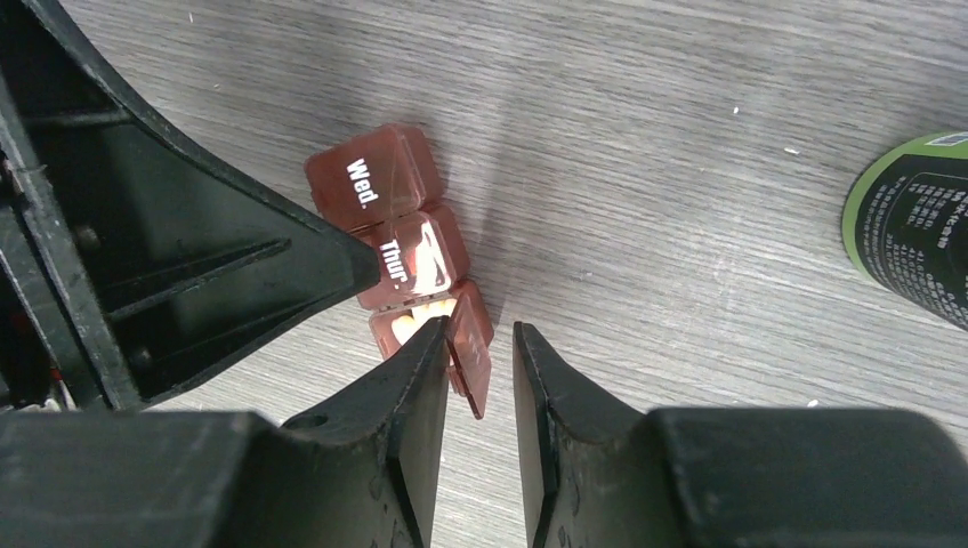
### Is the green-labelled bottle @ column 913, row 246 within a radius of 0.05 m around the gripper fingertips?
A: No B: Yes
A

